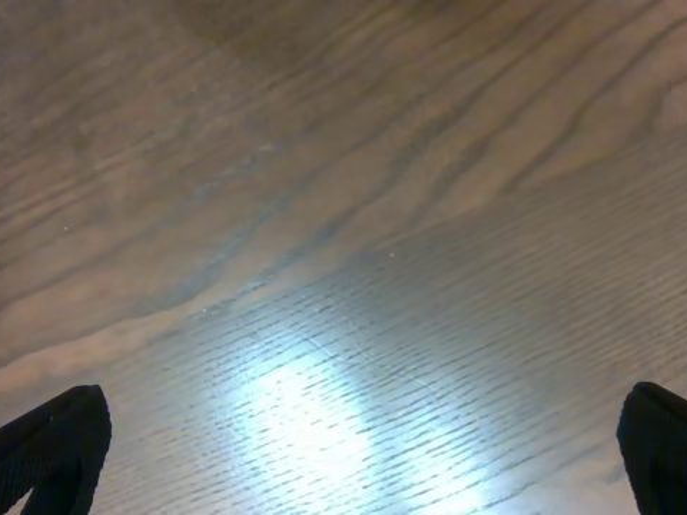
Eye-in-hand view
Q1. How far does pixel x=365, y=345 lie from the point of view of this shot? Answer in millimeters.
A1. approximately 240 millimeters

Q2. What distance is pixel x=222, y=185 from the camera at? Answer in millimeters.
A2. approximately 222 millimeters

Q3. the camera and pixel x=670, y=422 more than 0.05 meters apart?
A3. yep

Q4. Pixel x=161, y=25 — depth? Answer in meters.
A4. approximately 0.207 meters

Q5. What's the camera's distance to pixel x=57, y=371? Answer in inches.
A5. approximately 9.7 inches

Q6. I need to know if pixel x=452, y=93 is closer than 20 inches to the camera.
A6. yep

